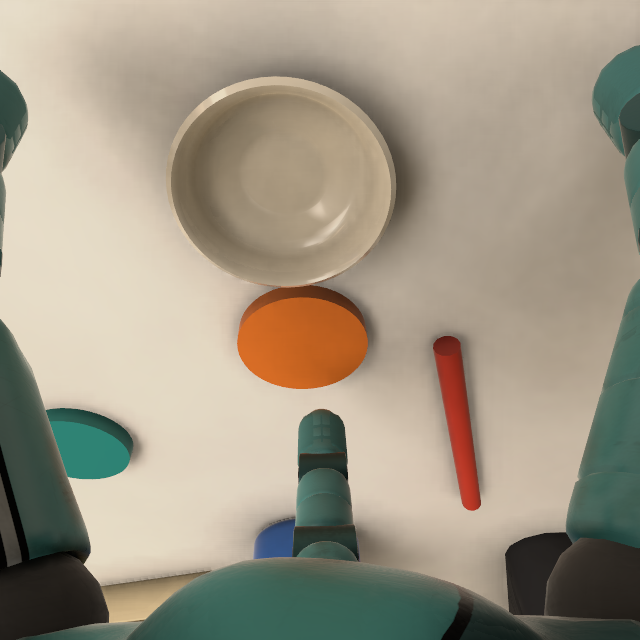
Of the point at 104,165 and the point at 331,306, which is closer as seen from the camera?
the point at 104,165

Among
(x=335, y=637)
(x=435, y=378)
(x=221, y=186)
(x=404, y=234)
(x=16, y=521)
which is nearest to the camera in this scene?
(x=335, y=637)

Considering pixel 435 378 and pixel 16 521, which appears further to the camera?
pixel 435 378

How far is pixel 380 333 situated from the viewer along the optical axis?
21.5 centimetres

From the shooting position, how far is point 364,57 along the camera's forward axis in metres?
0.139

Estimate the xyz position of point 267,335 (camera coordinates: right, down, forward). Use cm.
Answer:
(-2.2, 0.7, 20.3)

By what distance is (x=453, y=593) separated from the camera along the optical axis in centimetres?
3.2

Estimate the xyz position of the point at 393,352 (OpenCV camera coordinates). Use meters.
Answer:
(0.034, 0.015, 0.223)

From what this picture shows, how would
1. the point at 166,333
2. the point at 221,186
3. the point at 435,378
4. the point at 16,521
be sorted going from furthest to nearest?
the point at 435,378 → the point at 166,333 → the point at 221,186 → the point at 16,521

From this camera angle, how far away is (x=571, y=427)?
0.878 feet

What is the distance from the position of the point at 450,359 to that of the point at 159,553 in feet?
0.942

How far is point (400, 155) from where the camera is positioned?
0.160 m

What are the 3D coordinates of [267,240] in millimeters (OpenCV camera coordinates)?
(-18, -28, 169)

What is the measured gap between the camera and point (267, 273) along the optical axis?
0.166 metres

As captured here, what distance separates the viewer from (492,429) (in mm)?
267

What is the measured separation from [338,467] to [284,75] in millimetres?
127

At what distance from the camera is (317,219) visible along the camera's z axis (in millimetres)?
166

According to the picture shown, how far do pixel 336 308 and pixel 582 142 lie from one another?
10.2 cm

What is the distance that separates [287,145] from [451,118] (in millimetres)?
52

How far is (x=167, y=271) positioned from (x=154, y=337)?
3.8 cm

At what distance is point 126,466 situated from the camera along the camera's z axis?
0.882 feet

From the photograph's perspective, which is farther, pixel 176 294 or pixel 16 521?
pixel 176 294
